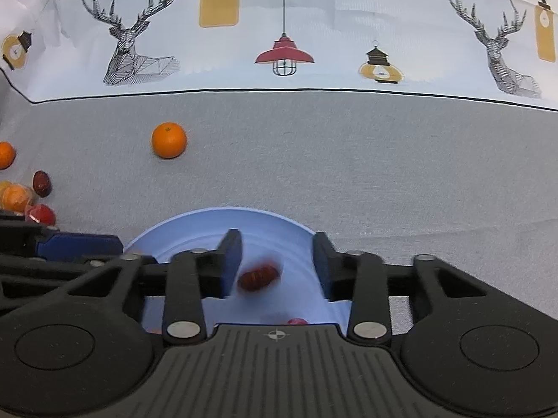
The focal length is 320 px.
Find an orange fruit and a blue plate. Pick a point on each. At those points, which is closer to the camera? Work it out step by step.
Orange fruit: at (169, 137), depth ≈ 31.2 cm
Blue plate: at (272, 236), depth ≈ 24.3 cm
Compare the depths: 24.3 < 31.2
Answer: blue plate
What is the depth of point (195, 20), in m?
0.44
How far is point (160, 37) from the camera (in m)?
0.44
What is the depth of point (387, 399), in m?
0.04
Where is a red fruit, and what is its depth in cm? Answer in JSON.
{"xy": [39, 213], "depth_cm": 24.2}
